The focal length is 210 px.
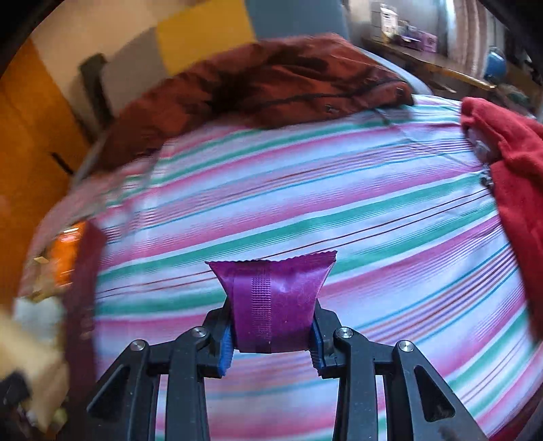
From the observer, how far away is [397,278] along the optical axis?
0.143 meters

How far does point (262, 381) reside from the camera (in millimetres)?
125

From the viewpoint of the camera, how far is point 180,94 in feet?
0.846

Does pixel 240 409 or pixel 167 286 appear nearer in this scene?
pixel 240 409

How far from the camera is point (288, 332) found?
86mm

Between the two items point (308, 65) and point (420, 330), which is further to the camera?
point (308, 65)

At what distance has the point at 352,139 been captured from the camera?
232 millimetres

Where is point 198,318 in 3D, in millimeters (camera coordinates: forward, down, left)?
(158, 68, 61)

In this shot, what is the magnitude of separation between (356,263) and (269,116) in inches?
9.13

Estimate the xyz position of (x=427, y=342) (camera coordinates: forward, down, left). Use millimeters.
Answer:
(109, 80, -119)

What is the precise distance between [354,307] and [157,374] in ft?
0.439

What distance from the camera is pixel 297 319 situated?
0.277 ft

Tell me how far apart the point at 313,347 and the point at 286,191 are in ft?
0.520

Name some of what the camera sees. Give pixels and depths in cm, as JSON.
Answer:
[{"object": "small purple sachet", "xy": [273, 299], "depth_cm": 8.4}]

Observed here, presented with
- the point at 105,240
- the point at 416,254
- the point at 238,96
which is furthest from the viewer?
the point at 238,96

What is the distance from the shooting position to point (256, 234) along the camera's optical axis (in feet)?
0.624

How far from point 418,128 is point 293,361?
338 mm

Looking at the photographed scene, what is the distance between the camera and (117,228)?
0.241 metres
